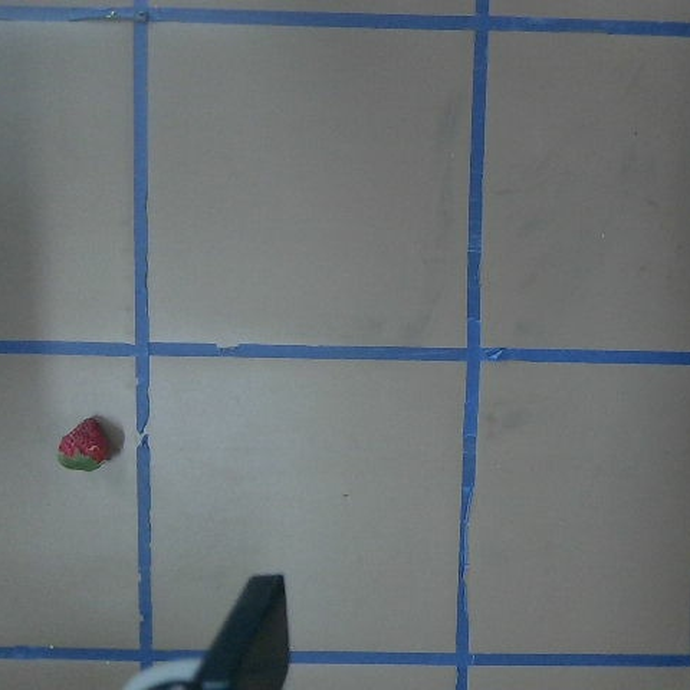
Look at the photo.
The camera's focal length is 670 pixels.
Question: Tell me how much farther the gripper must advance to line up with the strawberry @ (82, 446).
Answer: 30.5 cm.

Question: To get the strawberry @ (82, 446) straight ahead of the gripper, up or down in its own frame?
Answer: Down.

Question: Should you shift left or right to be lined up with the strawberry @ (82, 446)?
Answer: Left.

